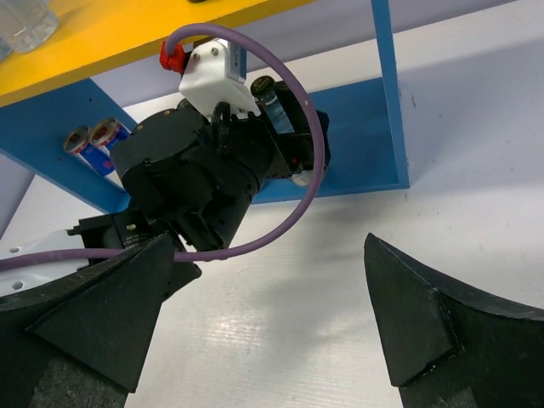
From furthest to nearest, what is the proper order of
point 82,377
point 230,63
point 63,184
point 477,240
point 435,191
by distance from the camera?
1. point 63,184
2. point 435,191
3. point 477,240
4. point 230,63
5. point 82,377

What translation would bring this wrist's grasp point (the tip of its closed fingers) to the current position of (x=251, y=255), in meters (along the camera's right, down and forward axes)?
(-0.033, 0.055, 0.315)

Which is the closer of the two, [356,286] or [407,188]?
[356,286]

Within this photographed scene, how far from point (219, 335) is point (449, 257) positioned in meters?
0.290

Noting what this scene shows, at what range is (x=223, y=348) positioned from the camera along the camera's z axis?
414mm

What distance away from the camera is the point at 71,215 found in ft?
2.187

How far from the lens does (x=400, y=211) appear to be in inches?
16.28

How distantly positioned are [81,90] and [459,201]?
589mm

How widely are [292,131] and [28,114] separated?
40.2 centimetres

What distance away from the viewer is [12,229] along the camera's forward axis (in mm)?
727

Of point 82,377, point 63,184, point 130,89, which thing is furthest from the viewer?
point 130,89

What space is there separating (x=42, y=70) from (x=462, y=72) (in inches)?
20.77

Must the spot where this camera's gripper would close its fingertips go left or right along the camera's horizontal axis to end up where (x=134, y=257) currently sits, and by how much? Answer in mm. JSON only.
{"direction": "left", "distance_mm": 44}

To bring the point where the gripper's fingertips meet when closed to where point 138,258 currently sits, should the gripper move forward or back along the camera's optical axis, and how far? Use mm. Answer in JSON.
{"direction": "back", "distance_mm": 34}

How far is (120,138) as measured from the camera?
0.491 meters

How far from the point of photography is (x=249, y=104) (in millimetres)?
298

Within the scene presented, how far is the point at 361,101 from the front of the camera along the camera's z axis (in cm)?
50.9

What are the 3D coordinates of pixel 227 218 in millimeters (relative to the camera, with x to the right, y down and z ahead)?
(-43, 14, 277)

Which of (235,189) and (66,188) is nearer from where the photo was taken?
(235,189)

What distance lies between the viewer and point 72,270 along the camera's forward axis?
234 mm

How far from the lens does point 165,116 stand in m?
0.240

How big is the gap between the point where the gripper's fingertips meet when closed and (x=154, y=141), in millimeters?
124

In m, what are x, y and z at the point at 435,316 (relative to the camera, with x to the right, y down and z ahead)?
(0.038, 0.028, 0.080)

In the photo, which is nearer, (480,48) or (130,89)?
(480,48)

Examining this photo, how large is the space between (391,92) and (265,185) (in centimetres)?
25.3

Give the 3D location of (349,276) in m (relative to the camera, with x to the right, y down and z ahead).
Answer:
(0.084, 0.089, 0.398)

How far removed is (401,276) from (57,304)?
0.093 meters
